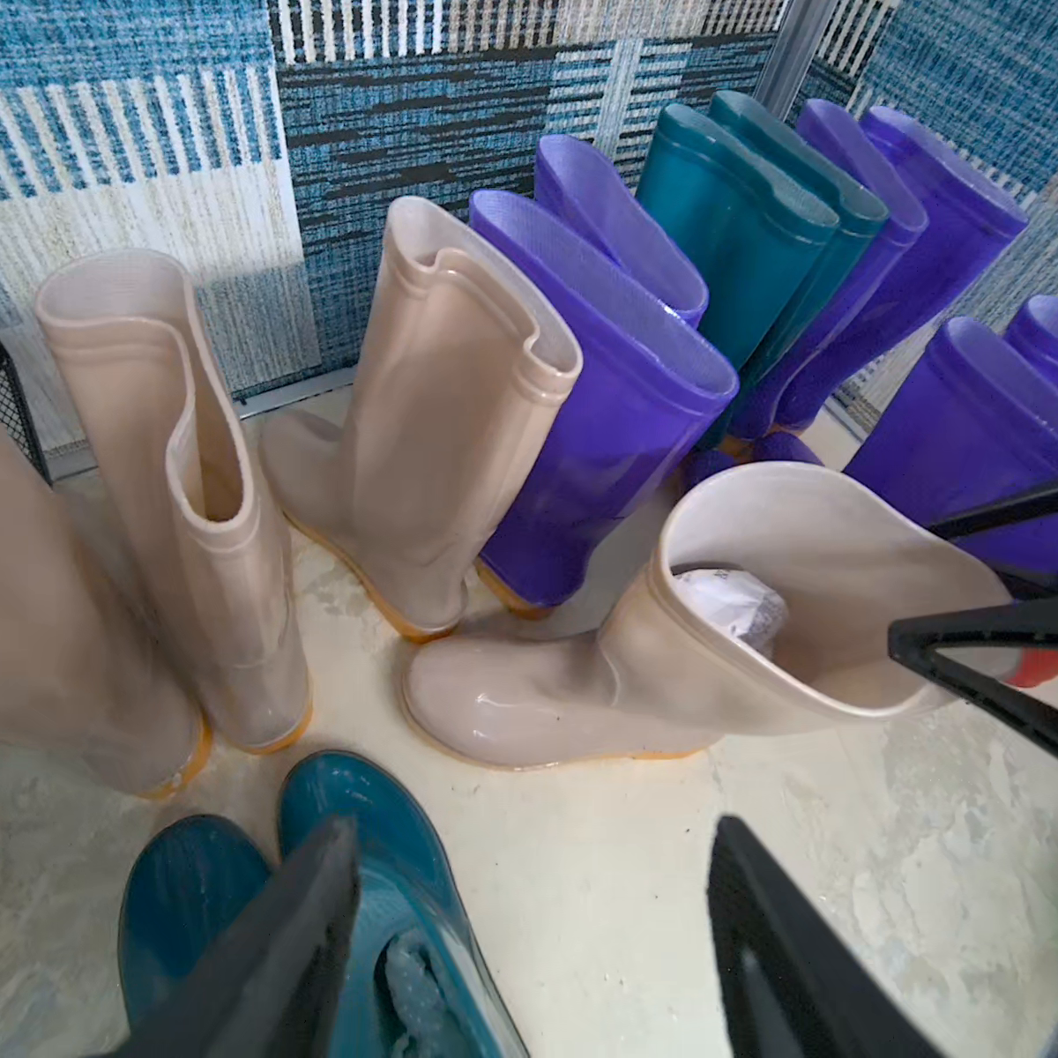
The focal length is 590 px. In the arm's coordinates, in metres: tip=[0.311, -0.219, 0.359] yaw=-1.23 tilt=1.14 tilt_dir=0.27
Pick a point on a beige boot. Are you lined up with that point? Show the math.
Beige boot: pixel (532, 707)
Spot straight below the gripper: (446, 963)
Gap right in the picture ~ 0.044 m
Gap up in the picture ~ 0.132 m
Picture right, in the arm's axes = (cos(yaw), sin(yaw)) = (cos(-1.23), sin(-1.23)) = (0.334, -0.942)
Picture up, in the arm's axes = (-sin(yaw), cos(yaw)) = (0.942, 0.334)
Move = gap right * picture right + gap up * picture up = 0.044 * (0.334, -0.942) + 0.132 * (0.942, 0.334) = (0.139, 0.003) m
New position = tip + move = (0.311, -0.219) + (0.139, 0.003) = (0.450, -0.216) m
Length of the move = sqrt(0.139**2 + 0.003**2) = 0.139 m
Lined up (within 0.02 m)? 0.139 >= 0.02, so no
